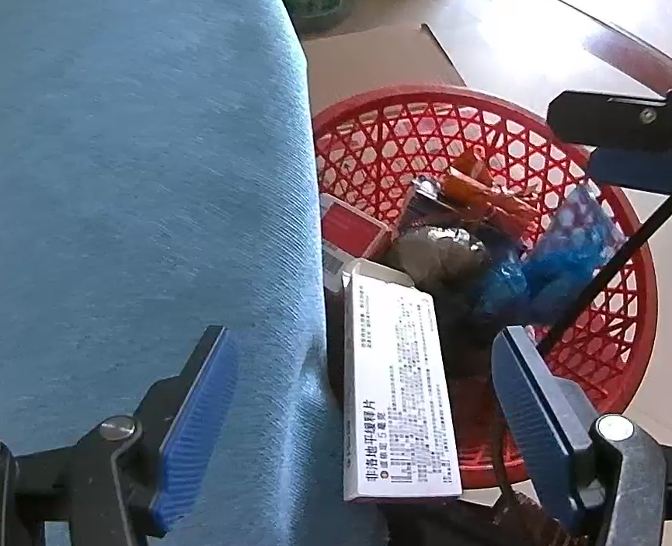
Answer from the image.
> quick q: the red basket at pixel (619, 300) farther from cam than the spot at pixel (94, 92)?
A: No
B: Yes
B
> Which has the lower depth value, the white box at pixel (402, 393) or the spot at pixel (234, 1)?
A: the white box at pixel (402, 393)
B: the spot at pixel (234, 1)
A
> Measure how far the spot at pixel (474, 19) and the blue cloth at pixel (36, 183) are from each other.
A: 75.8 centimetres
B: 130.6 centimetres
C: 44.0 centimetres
B
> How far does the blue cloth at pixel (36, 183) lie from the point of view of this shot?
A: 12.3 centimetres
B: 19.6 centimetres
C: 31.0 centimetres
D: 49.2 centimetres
B
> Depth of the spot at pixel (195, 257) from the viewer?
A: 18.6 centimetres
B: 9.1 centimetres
A
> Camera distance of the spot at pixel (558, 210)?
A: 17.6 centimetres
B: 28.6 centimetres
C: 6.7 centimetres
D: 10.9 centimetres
B
